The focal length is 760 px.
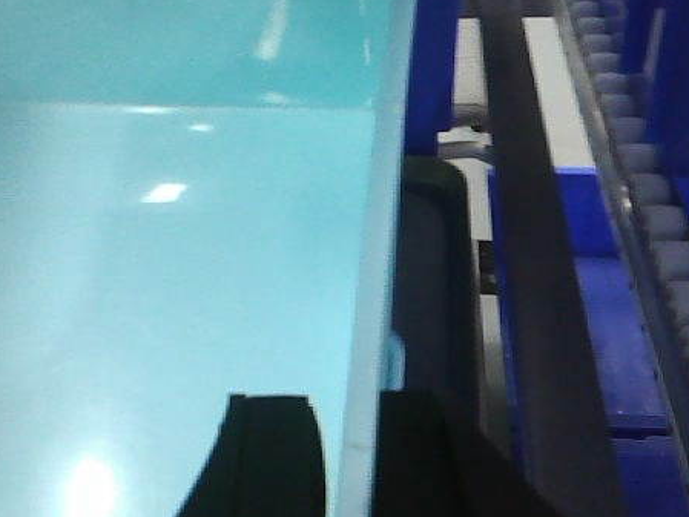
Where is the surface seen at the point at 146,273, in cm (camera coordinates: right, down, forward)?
(-5.6, 0.4, 21.3)

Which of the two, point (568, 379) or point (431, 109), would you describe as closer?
point (568, 379)

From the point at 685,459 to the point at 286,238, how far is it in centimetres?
27.8

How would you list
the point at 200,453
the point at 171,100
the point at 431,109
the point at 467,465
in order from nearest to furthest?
1. the point at 467,465
2. the point at 200,453
3. the point at 171,100
4. the point at 431,109

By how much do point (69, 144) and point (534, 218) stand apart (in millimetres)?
295

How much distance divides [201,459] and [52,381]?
0.149ft

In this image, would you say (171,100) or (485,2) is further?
(485,2)

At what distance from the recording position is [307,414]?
10.6 centimetres

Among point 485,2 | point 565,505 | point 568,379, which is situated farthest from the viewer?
point 485,2

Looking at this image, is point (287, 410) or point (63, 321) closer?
point (287, 410)

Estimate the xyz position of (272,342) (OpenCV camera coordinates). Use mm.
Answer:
(-20, 23, 209)

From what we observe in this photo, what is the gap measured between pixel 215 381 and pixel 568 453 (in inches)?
7.82

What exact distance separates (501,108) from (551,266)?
157 mm

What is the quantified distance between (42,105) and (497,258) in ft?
0.920

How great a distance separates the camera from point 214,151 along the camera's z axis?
226 millimetres

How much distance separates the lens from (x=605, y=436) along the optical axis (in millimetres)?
347

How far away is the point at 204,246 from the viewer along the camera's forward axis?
0.215 metres

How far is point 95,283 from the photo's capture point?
21.3cm

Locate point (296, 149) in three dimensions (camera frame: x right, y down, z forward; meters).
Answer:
(-0.014, -0.033, 0.227)

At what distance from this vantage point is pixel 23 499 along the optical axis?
8.01 inches

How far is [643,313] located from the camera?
469mm

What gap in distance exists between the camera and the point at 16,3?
208 mm

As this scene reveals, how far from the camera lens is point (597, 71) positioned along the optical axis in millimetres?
649
